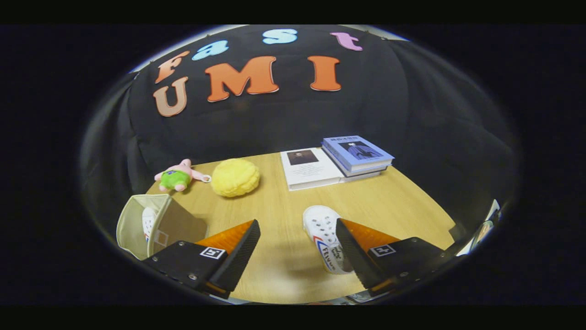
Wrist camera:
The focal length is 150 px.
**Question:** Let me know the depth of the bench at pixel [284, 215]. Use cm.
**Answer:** Its depth is about 35.7 cm.

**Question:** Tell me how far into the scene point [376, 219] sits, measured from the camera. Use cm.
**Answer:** 31.8 cm, roughly.

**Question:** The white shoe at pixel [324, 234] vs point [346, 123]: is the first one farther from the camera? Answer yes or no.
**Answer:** No

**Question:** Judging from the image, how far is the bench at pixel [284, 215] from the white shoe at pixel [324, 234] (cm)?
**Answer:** Straight line: 14.1 cm.

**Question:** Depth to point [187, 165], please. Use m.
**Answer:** Roughly 0.541 m.

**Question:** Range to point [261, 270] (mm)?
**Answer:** Point [261, 270] sits about 219 mm away.

